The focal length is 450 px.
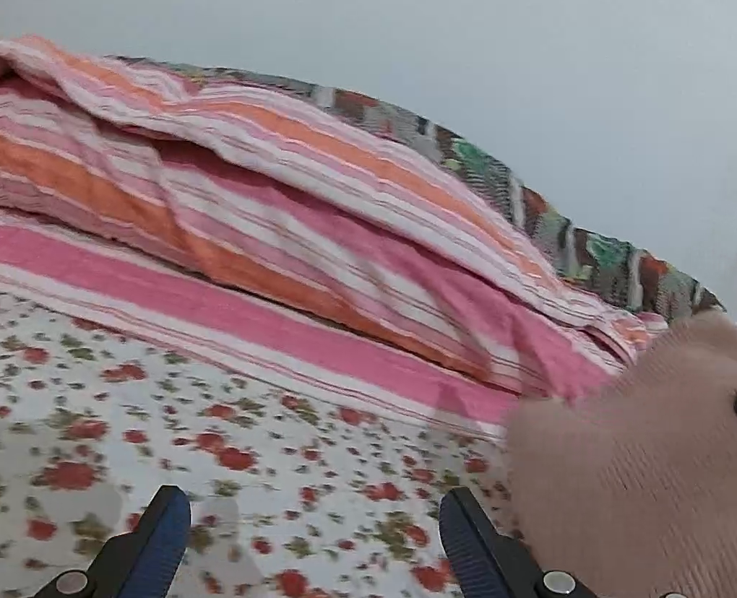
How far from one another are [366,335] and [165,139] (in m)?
0.290

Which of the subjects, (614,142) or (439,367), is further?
(614,142)

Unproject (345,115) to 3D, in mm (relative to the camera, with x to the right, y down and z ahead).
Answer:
(-21, -219, 495)

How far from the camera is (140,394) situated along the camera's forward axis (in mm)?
256

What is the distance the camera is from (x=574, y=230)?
26.90 inches

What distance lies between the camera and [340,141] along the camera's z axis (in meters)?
0.439

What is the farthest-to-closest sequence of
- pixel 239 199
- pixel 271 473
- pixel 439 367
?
1. pixel 439 367
2. pixel 239 199
3. pixel 271 473

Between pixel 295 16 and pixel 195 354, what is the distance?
1.749 feet

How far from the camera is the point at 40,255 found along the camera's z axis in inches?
12.54

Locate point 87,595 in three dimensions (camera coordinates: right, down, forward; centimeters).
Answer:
(-4.9, 5.1, 5.3)

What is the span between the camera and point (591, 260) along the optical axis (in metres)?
0.662

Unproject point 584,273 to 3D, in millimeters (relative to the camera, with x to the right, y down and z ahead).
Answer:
(347, -53, 655)

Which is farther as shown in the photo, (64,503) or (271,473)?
(271,473)

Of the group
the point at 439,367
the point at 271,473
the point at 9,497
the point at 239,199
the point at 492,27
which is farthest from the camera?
the point at 492,27

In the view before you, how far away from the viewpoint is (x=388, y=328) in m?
0.452

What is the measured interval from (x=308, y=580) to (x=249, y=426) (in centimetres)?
12.4

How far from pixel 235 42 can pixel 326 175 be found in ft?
1.150

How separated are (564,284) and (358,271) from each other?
36.3 centimetres

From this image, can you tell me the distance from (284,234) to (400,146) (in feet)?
0.629

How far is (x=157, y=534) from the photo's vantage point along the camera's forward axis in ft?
0.261

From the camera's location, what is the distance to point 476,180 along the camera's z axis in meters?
0.573

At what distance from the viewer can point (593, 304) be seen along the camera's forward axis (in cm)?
62.4

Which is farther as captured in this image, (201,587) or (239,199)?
(239,199)
